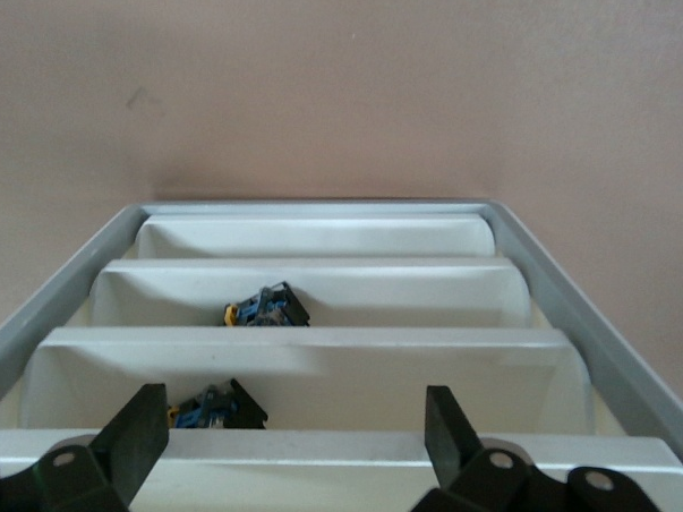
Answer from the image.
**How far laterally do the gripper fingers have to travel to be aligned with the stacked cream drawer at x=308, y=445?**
0.5 cm right

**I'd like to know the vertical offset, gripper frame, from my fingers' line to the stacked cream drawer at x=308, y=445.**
0.8 cm down

